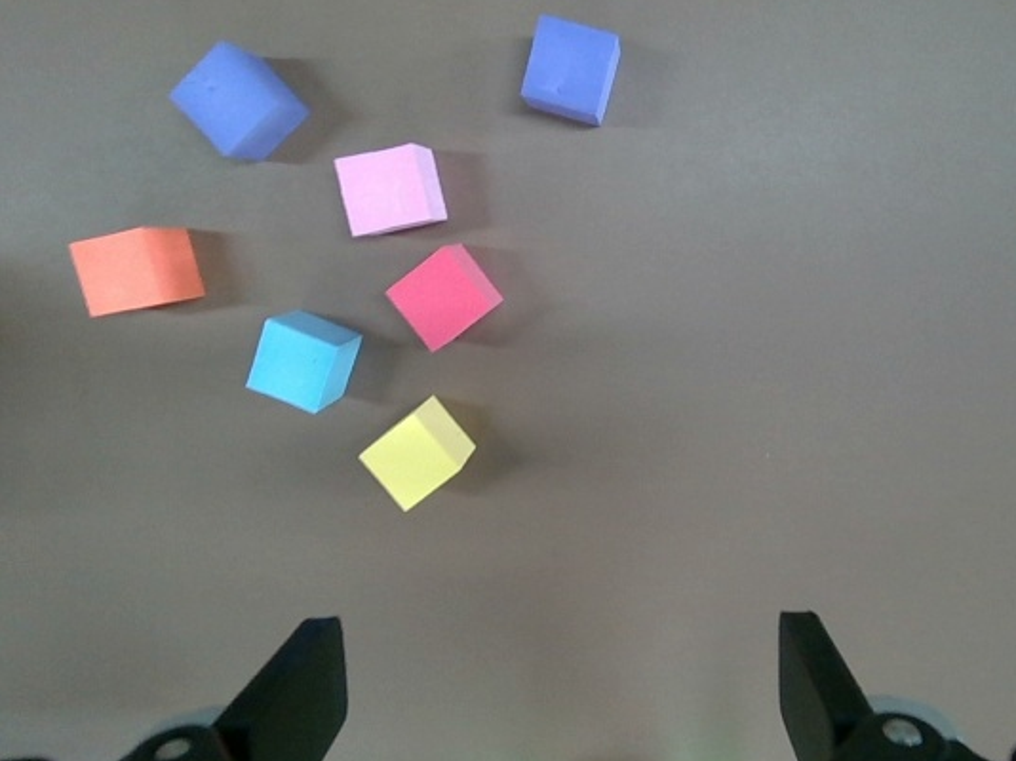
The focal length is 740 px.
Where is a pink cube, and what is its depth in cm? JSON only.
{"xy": [448, 293], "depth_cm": 57.3}
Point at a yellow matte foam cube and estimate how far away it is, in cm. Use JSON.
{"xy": [423, 449], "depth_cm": 59.5}
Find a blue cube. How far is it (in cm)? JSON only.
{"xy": [233, 94], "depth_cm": 55.1}
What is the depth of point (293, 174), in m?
0.62
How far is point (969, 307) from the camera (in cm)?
62.1
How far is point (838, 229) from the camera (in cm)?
61.3
